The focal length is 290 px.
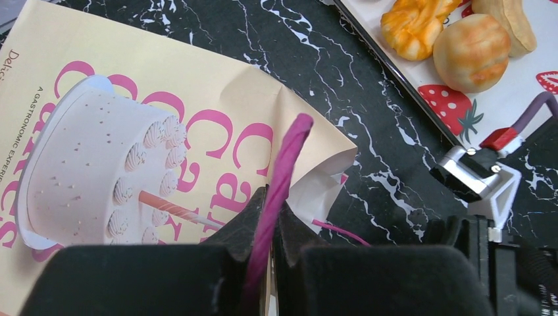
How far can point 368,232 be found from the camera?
31.5 cm

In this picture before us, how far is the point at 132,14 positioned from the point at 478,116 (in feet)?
1.393

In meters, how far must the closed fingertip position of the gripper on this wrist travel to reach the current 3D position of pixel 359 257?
0.117

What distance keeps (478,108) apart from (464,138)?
4.1cm

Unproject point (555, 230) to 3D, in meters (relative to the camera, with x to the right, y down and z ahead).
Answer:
(0.323, 0.080, 0.323)

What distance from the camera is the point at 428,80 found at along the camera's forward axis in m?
0.334

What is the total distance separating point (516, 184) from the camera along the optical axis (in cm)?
19.7

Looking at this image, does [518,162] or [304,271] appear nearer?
[304,271]

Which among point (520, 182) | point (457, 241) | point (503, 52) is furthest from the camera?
point (520, 182)

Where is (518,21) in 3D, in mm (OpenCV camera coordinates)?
(269, -153, 308)

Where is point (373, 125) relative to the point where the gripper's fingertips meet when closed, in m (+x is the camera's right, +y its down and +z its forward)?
(0.117, -0.060, 0.180)

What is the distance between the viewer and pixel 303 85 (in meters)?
0.331

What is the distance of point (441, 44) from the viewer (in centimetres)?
30.4

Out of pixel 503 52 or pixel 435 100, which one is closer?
pixel 503 52

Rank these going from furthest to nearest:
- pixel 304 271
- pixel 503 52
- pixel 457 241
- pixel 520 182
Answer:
1. pixel 520 182
2. pixel 503 52
3. pixel 457 241
4. pixel 304 271

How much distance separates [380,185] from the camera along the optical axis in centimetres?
32.1

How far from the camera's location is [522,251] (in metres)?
0.180

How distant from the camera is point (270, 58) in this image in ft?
1.092

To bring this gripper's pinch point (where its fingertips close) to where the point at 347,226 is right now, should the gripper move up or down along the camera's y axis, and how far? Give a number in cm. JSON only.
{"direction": "down", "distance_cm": 5.4}

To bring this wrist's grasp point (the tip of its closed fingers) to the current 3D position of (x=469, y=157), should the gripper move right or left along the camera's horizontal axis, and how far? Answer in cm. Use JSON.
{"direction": "right", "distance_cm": 14.7}

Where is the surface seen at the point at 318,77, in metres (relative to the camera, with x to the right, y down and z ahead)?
(0.053, -0.098, 0.333)

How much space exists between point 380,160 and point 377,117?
0.167 feet

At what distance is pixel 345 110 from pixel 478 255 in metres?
0.200

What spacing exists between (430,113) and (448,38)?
0.260 feet

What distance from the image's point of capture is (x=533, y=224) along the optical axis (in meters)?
0.323
